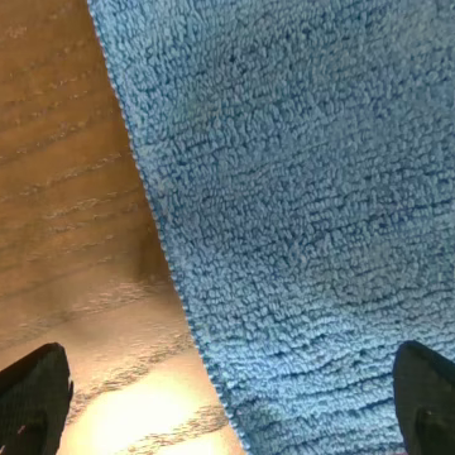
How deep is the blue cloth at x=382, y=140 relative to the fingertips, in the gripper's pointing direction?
3.8 cm

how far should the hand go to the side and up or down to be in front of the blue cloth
right by 4.2 cm, then up by 4.6 cm

